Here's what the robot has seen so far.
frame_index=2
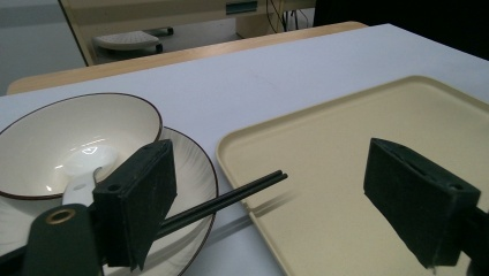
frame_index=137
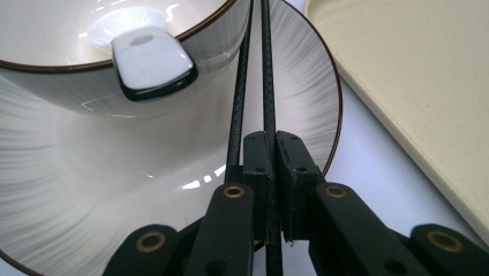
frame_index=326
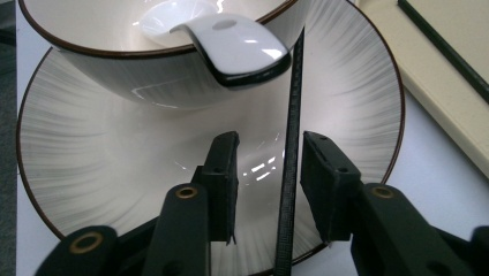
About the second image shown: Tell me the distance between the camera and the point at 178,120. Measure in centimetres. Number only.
14.2

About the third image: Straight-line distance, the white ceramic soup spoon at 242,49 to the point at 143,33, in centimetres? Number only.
10.1

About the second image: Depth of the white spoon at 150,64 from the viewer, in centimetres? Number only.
5.8

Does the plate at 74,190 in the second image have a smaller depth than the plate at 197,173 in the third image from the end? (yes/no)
yes

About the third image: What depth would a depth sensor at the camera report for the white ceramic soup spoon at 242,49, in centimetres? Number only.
5.4

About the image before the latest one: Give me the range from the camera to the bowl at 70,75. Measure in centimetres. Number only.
7.5

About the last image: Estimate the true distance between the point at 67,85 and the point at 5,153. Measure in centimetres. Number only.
92.1

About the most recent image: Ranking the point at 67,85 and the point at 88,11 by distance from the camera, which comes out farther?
point at 67,85

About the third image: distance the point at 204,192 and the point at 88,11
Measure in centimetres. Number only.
10.7

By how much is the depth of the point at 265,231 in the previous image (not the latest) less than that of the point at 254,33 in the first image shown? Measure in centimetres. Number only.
178.1

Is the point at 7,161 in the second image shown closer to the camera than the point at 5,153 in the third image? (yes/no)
yes

